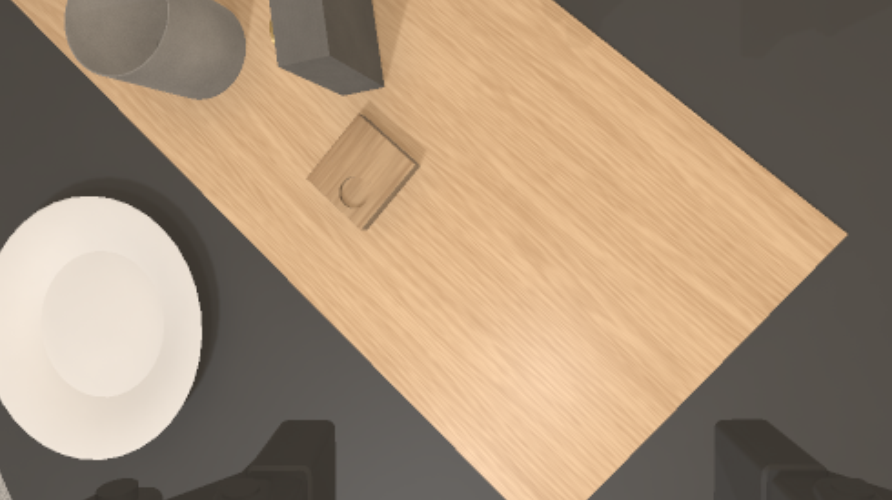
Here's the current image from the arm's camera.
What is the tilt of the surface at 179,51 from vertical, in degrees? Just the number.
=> 1
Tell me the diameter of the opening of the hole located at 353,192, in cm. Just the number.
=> 2
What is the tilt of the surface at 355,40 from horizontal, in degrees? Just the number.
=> 90
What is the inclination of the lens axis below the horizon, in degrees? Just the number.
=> 75
